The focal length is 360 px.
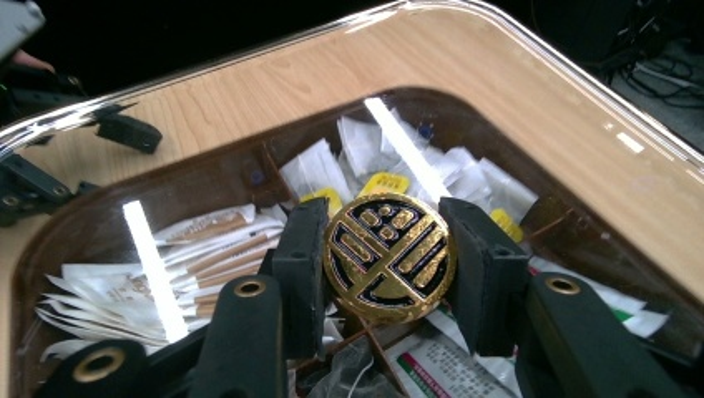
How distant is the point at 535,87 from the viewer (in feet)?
1.144

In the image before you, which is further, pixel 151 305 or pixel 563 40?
pixel 563 40

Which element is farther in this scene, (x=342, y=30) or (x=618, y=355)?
(x=342, y=30)

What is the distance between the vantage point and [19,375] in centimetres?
13.4

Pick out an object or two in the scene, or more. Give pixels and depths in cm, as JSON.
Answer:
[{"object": "round gold-and-black disc", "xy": [387, 254], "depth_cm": 9.0}]

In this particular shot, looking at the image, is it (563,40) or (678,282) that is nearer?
(678,282)

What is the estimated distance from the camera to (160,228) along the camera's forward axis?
0.211 m

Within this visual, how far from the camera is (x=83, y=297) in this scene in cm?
16.6

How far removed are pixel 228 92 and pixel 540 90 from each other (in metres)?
0.298

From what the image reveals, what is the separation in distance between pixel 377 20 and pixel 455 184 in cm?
30.3

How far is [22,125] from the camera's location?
22.7 centimetres

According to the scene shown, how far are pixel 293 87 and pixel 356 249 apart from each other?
0.939ft

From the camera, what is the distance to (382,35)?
40.5 centimetres

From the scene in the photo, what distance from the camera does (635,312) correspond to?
6.33 inches

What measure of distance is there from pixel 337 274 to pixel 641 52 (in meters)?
1.960

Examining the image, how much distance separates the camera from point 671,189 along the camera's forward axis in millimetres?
271

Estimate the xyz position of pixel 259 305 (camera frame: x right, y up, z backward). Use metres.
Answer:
(-0.016, -0.019, -0.062)

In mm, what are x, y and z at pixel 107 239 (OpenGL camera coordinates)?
(-134, -22, -196)
